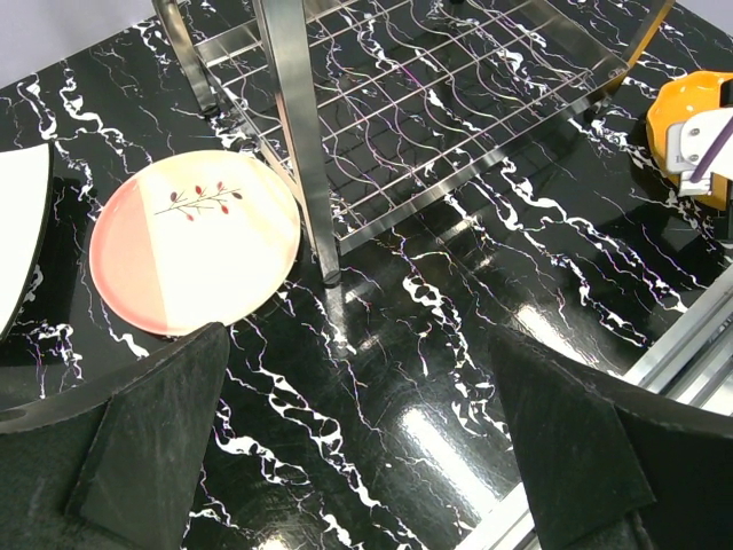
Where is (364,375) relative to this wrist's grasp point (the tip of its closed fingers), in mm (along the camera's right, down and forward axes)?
(-1, 68, 259)

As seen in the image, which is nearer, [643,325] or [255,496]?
[255,496]

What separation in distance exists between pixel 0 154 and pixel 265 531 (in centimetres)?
46.1

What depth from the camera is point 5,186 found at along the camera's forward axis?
44.9cm

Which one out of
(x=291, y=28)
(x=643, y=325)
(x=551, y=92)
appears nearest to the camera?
(x=291, y=28)

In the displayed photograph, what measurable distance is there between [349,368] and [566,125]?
0.383 metres

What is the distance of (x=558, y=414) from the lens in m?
0.098

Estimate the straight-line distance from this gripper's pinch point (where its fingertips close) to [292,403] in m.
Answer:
0.273

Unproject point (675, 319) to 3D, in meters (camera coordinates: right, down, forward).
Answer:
(0.301, 0.039, 0.433)

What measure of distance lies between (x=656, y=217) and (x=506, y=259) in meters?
0.179

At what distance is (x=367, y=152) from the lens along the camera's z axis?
0.507 m

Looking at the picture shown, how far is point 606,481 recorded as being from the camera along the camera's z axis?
0.079m

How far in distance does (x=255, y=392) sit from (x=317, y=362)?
0.200 feet

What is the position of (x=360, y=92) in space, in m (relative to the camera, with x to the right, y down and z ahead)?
(-0.010, -0.228, 0.543)

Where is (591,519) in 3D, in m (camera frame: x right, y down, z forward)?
(0.043, 0.046, 0.084)

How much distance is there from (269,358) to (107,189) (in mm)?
268

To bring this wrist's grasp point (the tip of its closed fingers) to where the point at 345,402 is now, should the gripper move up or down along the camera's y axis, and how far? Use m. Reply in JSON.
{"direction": "down", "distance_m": 0.091}

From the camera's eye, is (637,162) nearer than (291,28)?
No

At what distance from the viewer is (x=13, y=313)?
1.274 feet

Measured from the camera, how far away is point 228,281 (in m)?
0.434

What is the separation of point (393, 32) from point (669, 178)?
0.381 m

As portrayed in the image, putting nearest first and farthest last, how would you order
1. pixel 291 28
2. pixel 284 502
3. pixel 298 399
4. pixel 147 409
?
pixel 147 409 → pixel 291 28 → pixel 284 502 → pixel 298 399

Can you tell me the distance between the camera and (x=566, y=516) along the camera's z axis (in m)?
0.095

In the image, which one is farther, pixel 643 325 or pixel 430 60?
pixel 430 60

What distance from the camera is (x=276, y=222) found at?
1.507ft

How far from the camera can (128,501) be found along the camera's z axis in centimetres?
8.5

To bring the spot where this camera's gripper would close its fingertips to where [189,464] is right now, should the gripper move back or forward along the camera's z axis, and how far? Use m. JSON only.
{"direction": "back", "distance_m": 0.034}
